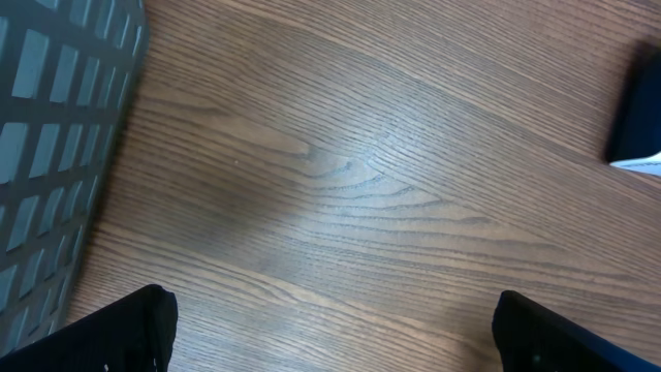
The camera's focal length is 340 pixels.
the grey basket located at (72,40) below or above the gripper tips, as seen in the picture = above
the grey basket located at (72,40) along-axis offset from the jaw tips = 9.1 cm
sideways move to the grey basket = left 11.5 cm
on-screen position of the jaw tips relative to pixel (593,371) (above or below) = above
